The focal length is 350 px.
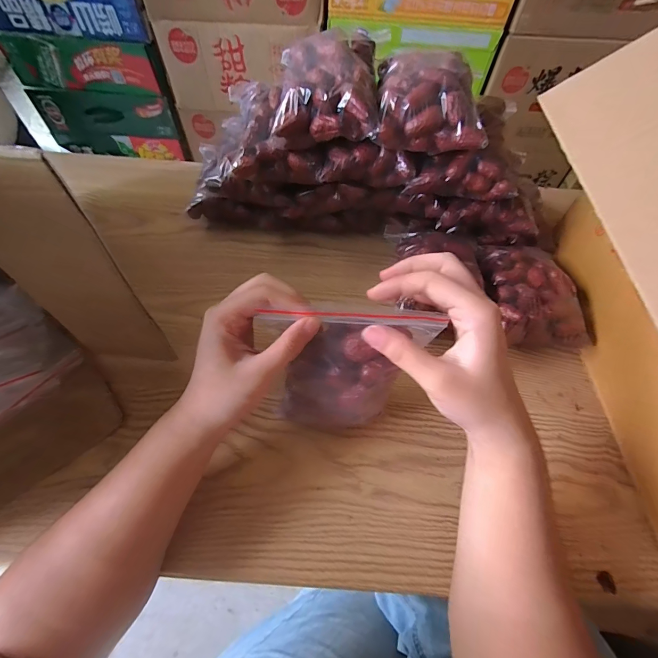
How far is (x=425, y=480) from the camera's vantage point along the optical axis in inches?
13.76

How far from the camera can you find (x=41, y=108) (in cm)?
105.1

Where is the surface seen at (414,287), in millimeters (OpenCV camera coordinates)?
(58, -28, 241)

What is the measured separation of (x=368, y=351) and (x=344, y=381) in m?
0.03

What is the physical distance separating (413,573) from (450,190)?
0.40 metres

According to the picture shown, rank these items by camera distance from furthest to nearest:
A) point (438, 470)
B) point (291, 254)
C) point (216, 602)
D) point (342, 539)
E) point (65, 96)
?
1. point (65, 96)
2. point (216, 602)
3. point (291, 254)
4. point (438, 470)
5. point (342, 539)

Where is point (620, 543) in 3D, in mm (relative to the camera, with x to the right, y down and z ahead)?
(275, 203, 330)

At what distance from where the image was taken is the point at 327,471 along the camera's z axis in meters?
0.35

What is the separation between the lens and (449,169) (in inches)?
15.56

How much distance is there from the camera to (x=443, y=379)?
0.729ft

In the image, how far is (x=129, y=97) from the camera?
1024mm

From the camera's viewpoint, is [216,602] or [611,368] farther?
[216,602]

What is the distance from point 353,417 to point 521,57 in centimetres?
102.3

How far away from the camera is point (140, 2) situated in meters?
0.83

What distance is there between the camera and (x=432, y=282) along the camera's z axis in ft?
0.78

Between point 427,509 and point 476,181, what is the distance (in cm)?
35.1

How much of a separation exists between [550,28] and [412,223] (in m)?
0.74

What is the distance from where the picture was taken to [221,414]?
0.808 feet

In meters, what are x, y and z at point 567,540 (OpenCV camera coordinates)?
(0.224, 0.198, 0.327)

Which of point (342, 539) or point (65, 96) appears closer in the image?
point (342, 539)

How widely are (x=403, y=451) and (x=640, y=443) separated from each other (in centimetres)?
24.9

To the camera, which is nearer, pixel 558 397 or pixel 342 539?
pixel 342 539

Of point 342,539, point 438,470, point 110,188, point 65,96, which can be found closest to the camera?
point 342,539
